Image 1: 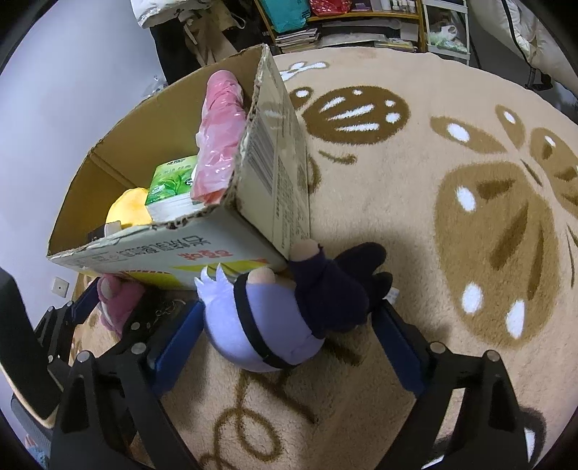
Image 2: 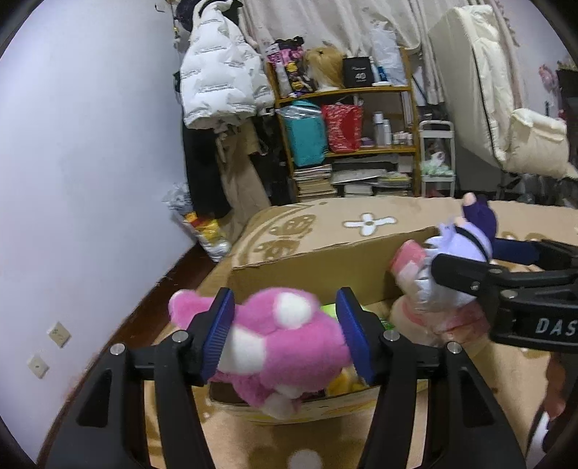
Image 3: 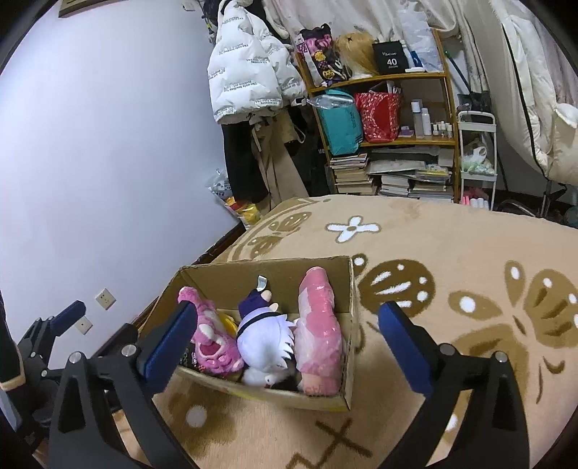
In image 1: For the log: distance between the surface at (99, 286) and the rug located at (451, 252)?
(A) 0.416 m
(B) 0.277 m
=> (B) 0.277 m
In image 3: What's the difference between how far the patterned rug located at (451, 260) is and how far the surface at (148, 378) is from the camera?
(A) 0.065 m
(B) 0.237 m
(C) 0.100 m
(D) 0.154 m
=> (B) 0.237 m
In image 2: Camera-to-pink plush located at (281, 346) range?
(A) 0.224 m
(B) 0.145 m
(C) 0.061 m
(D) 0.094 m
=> (D) 0.094 m
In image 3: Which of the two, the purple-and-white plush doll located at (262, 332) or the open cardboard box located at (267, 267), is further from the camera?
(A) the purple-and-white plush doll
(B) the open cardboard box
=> (B) the open cardboard box
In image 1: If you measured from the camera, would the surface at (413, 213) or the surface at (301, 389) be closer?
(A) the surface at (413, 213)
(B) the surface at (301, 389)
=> (B) the surface at (301, 389)
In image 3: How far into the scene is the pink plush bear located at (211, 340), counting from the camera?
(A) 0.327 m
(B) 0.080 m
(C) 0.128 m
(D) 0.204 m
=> (D) 0.204 m
